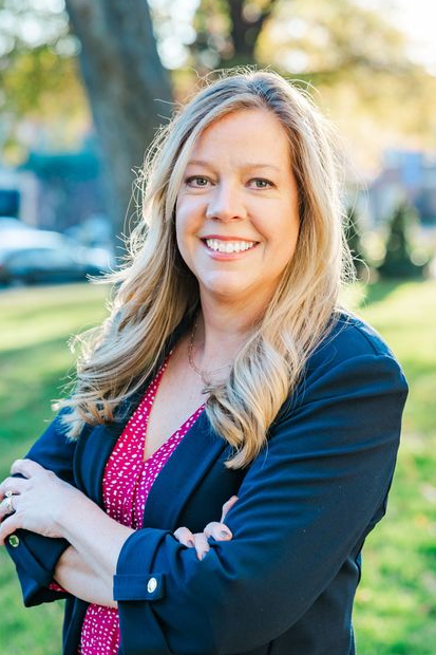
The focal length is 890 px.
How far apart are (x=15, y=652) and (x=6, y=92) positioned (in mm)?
11974

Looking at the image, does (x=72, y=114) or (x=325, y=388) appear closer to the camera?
(x=325, y=388)

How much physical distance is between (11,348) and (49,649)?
771 centimetres

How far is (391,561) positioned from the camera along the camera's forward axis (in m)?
4.93

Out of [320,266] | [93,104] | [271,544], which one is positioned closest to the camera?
[271,544]

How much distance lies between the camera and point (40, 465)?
2186 millimetres

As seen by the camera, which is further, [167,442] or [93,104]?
[93,104]

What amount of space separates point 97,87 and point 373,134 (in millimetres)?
14279

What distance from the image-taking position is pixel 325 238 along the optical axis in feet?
6.42

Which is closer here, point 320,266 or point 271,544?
point 271,544

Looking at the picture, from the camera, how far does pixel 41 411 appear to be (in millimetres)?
8223

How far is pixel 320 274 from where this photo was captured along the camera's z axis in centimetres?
195

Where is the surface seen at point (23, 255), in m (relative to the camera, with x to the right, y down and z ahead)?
(-5.50, -2.05, 25.05)

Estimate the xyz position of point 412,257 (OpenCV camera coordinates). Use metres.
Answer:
(4.57, -1.66, 21.04)

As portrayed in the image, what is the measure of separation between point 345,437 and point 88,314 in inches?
518

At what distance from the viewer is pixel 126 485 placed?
6.48 ft

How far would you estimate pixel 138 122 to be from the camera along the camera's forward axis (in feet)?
21.0

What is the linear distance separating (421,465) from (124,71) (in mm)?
3545

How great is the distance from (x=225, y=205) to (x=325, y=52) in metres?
17.3

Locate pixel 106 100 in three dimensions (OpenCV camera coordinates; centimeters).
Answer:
(-82, -165, 643)

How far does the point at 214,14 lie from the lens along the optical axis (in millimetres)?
17753

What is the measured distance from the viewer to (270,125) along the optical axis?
193cm

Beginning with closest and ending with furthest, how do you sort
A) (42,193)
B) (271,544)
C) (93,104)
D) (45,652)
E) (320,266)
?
(271,544) → (320,266) → (45,652) → (93,104) → (42,193)
